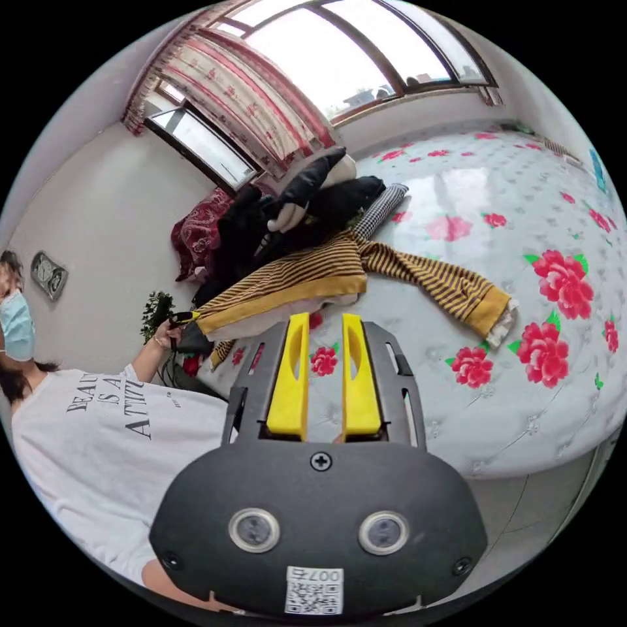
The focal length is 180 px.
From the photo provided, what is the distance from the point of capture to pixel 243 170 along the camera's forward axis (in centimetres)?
132.5

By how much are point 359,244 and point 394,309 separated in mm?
212

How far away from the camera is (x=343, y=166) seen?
38.3cm

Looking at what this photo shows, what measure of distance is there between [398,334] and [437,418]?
0.15 m

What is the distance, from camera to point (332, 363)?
1.167ft

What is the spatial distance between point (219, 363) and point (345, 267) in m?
0.55

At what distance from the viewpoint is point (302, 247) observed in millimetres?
567

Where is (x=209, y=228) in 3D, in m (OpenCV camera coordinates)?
(-0.766, -0.669, 1.108)

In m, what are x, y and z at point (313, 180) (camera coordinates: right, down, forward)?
(-0.003, -0.328, 0.358)

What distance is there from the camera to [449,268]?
29.4 centimetres

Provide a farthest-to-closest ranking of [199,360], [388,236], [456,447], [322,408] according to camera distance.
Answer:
1. [199,360]
2. [388,236]
3. [322,408]
4. [456,447]

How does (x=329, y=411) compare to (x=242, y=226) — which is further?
(x=242, y=226)

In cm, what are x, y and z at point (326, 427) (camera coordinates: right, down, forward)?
(2.1, 18.8, 29.0)

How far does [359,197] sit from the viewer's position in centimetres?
43.4

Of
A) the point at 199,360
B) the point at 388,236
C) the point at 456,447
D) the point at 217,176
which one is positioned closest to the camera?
the point at 456,447

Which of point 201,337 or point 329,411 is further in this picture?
point 201,337

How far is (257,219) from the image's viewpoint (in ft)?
1.83

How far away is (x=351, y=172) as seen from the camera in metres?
0.41

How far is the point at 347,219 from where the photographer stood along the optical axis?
445mm

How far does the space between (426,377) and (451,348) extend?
2.43 inches

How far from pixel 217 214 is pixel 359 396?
1584 millimetres

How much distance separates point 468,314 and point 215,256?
0.87 metres

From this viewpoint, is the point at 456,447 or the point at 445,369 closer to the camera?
the point at 456,447
